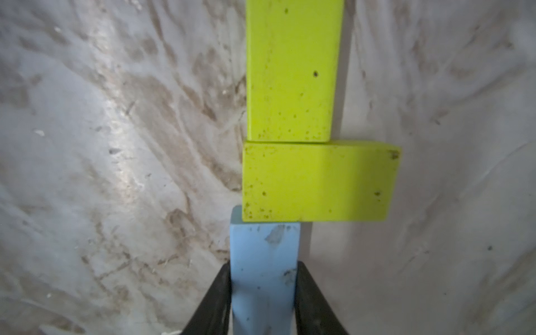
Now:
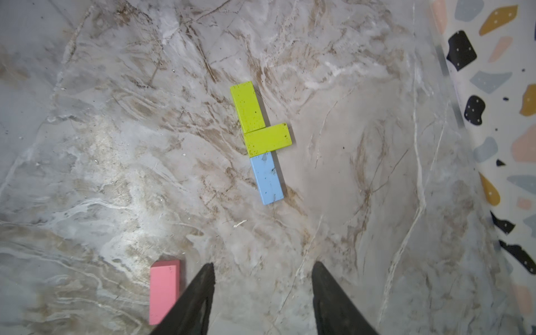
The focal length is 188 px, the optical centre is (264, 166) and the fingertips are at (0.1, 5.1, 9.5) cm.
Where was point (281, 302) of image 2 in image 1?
out of view
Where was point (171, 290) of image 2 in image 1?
out of view
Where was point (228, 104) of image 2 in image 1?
[229, 7]
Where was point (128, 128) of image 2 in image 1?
out of view
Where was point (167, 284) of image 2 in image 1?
out of view
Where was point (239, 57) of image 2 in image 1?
out of view
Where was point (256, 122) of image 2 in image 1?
[300, 116]
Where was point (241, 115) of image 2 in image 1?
[258, 68]
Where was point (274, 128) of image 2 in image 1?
[353, 155]
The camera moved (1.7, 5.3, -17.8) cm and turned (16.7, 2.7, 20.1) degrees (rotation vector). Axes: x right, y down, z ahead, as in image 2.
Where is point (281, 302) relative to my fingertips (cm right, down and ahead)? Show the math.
In image 1: out of view, so can't triangulate
Depth by eye ≈ 25.5 cm
Right of the camera ≈ 2.3 cm
Down from the camera ≈ 17.3 cm
From the fingertips = (right, down, depth) - fingertips = (2.3, 17.3, 25.5) - (0.1, 5.1, 9.5) = (2.2, 12.2, 16.0) cm
If I closed now, would that point be between the fingertips? no
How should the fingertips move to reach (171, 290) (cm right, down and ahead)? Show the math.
In image 1: out of view, so can't triangulate
Depth by eye ≈ 21.9 cm
Right of the camera ≈ -10.8 cm
Down from the camera ≈ 13.5 cm
From the fingertips = (right, down, depth) - fingertips = (-10.8, 13.5, 21.9) - (0.1, 5.1, 9.5) = (-10.9, 8.4, 12.4) cm
If I closed now, would that point be between the fingertips? no
